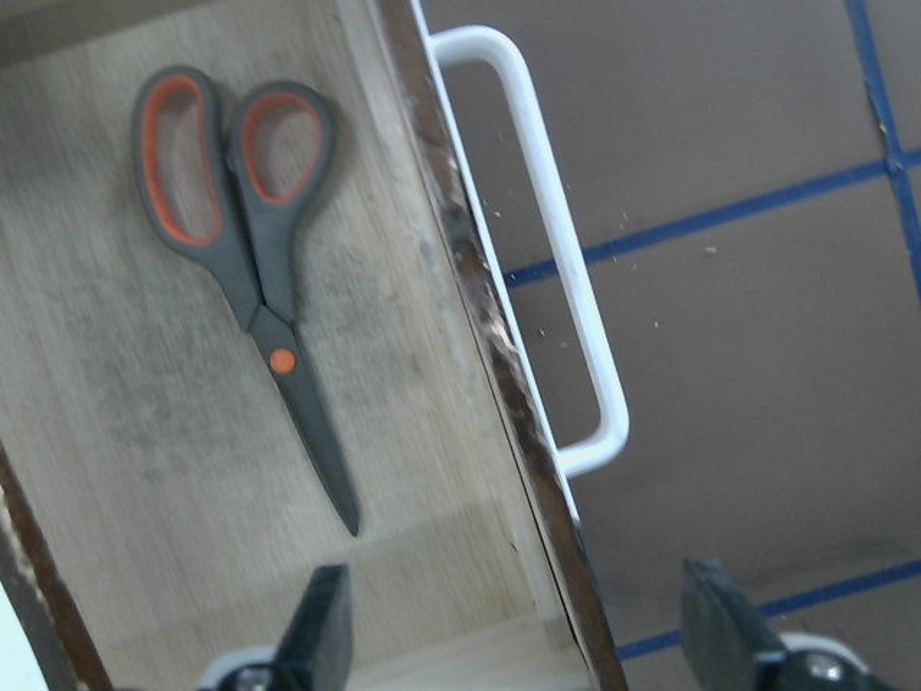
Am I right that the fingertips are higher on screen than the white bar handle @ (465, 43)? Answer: no
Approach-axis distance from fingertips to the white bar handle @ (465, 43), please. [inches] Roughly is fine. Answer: 3
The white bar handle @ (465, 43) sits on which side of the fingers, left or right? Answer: left
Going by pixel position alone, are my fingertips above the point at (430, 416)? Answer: no
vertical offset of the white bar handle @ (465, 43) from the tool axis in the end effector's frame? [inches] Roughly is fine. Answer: up 6
